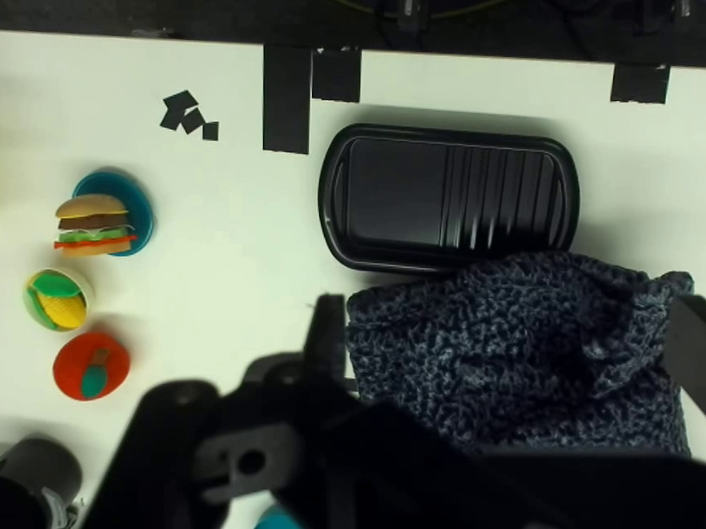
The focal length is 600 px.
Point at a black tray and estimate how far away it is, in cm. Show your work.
Pixel: (393, 189)
Endpoints: (318, 194), (578, 212)
Size in pixels = sqrt((578 - 318)^2 + (212 - 194)^2) = 261 px
Actual size ≈ 26.3 cm
Distance from the camera = focal length * actual size / size in pixels = 600 * 26.3 / 261 = 60.5 cm
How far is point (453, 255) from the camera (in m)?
0.627
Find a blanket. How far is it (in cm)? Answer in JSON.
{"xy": [467, 351], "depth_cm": 55.8}
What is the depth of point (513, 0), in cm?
134.2
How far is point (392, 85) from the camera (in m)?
0.600
